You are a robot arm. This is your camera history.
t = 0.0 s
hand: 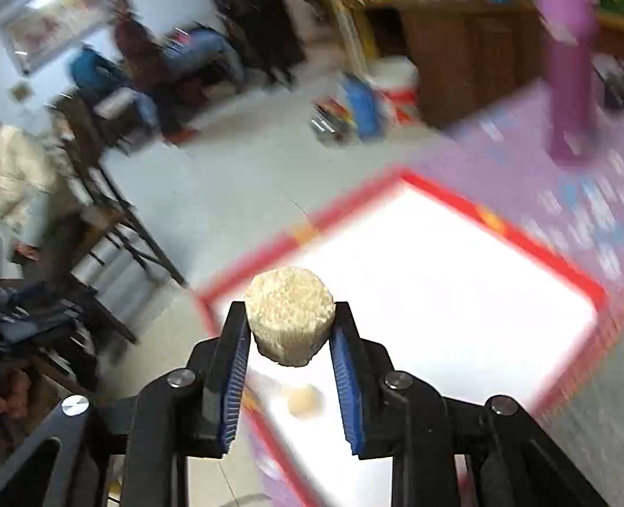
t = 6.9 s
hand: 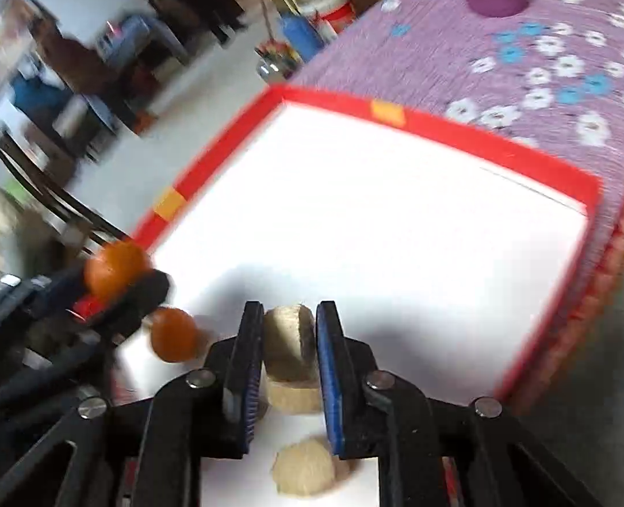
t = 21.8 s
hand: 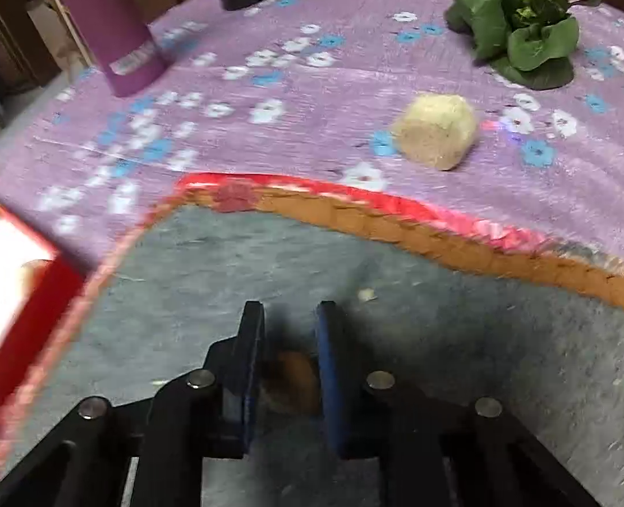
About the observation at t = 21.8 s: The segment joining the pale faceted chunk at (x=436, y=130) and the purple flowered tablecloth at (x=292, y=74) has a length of 137 millimeters.
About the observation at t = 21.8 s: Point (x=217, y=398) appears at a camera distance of 74 millimeters.
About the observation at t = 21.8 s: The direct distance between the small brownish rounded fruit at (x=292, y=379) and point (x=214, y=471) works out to 50 millimeters.
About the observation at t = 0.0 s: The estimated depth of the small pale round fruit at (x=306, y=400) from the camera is 237 millimeters.
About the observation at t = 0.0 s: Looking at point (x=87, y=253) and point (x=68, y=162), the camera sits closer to point (x=87, y=253).
